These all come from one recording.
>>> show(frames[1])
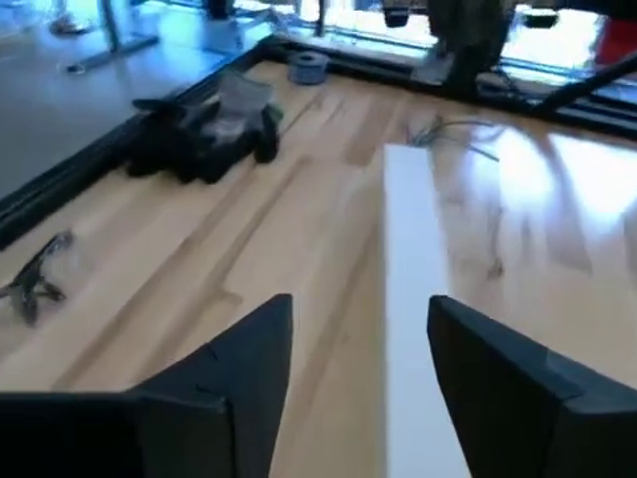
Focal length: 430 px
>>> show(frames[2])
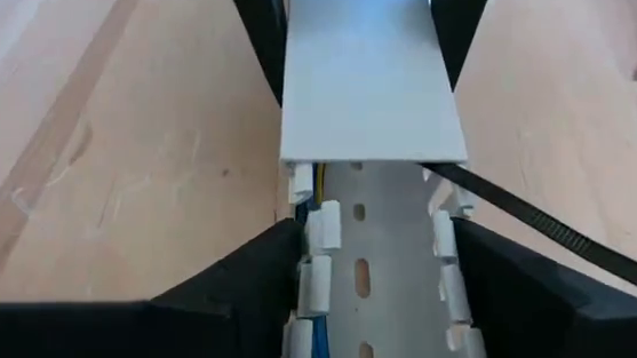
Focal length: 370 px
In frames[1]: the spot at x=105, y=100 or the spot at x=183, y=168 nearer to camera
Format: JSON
{"estimate": "spot at x=183, y=168"}

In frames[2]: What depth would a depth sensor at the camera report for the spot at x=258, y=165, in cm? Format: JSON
{"estimate_cm": 15.0}

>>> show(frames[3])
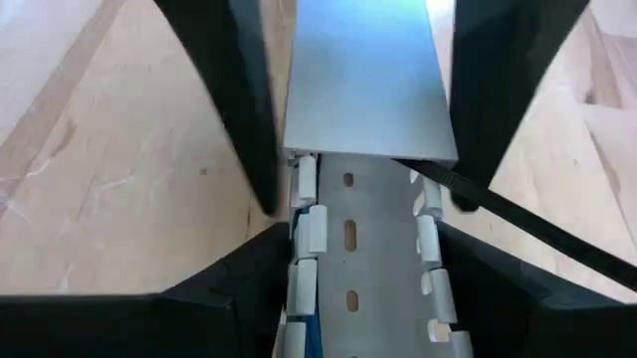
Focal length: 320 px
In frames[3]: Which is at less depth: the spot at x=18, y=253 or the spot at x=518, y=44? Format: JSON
{"estimate": "spot at x=518, y=44"}

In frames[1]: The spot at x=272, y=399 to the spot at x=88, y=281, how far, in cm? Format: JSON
{"estimate_cm": 37.4}

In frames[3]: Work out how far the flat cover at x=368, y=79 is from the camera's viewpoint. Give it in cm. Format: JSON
{"estimate_cm": 9.8}

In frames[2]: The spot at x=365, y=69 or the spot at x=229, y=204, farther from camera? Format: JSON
{"estimate": "spot at x=229, y=204"}

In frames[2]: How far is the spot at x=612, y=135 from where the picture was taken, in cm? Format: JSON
{"estimate_cm": 17.1}

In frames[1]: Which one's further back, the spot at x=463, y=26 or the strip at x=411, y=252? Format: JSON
{"estimate": "spot at x=463, y=26"}

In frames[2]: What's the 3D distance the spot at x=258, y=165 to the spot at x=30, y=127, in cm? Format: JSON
{"estimate_cm": 9.2}

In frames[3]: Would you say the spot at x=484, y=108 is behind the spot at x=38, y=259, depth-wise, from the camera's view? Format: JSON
{"estimate": false}

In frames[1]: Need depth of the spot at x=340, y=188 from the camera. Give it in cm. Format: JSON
{"estimate_cm": 50.6}

